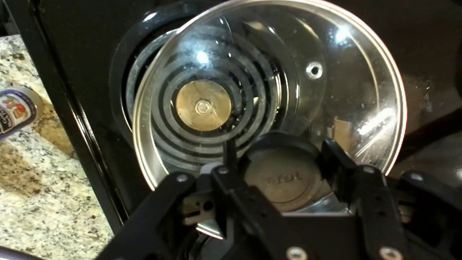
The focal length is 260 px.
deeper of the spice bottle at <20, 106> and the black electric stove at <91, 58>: The spice bottle.
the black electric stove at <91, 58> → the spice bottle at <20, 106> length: 11.3 cm.
